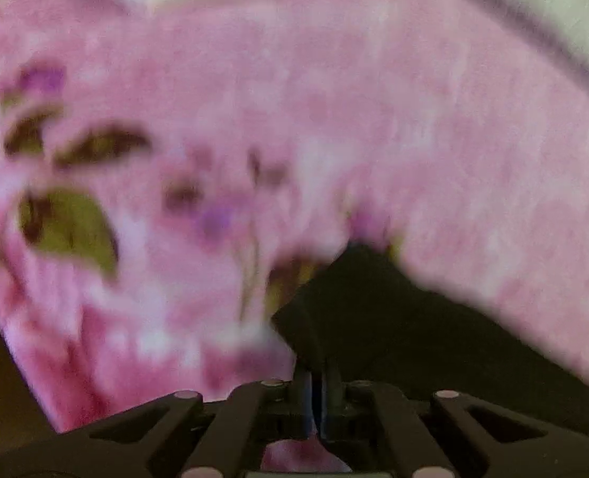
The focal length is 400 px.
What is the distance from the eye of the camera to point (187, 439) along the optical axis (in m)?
0.079

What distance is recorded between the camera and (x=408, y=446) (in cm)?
6.8

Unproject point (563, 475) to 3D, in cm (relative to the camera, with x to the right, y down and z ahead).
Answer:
(4.8, 4.1, 5.0)

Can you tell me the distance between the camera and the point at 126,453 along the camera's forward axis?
0.064 metres

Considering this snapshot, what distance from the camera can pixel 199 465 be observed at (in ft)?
0.206

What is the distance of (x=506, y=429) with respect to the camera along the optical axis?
7.5 centimetres

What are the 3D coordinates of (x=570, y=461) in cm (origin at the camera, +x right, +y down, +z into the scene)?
(5.2, 4.0, 5.3)

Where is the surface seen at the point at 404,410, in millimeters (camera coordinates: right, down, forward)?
(26, 40, 86)

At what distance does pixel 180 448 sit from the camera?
2.96 inches

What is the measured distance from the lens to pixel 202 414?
0.088 meters

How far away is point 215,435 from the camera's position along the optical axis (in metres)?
0.074

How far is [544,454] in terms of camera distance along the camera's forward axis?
5.7 cm
